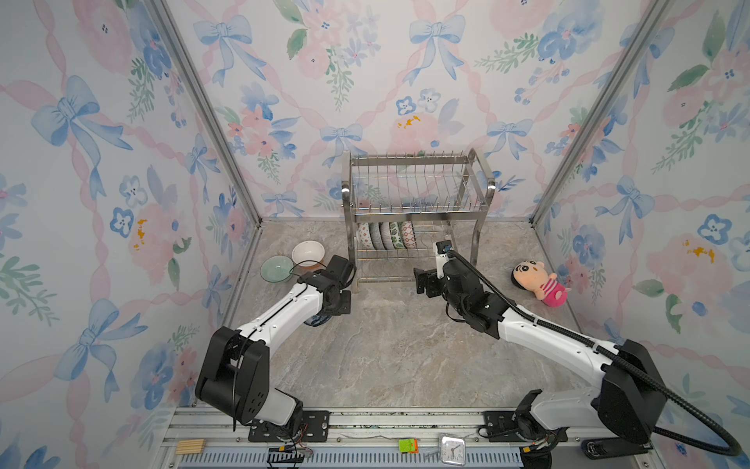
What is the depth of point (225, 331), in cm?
46.4
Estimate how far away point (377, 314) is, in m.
0.962
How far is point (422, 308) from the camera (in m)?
0.979
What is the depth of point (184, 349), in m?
0.811
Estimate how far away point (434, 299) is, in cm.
99.3
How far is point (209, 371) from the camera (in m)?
0.443
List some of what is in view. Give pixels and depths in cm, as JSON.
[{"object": "blue mesh pattern bowl", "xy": [408, 235], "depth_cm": 102.4}, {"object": "pale green bowl", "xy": [275, 267], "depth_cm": 102.8}, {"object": "pink purple glass bowl", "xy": [387, 239], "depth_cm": 102.3}]
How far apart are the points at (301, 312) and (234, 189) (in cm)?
75.9
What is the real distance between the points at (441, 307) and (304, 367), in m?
0.471
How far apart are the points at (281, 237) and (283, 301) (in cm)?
67.7
